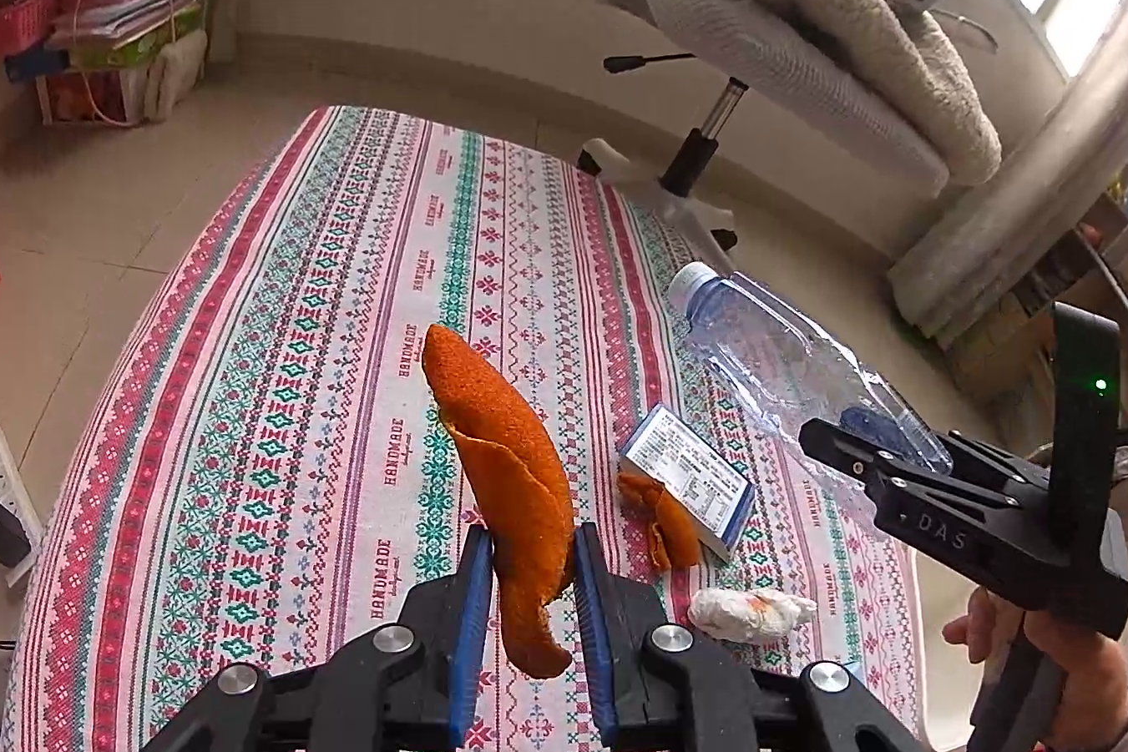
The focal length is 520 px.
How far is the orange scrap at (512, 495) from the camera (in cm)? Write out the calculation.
Physical size ≈ 2.0 cm
Opposite edges: (478, 505), (567, 479)
Size in the image = √((567 − 478)² + (505 − 479)²) = 93 px
Depth = focal length × physical size / size in the image = 520 × 2.0 / 93 = 11.2 cm
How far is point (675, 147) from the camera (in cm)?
116.6
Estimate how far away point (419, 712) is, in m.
0.064
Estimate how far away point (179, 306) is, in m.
0.273
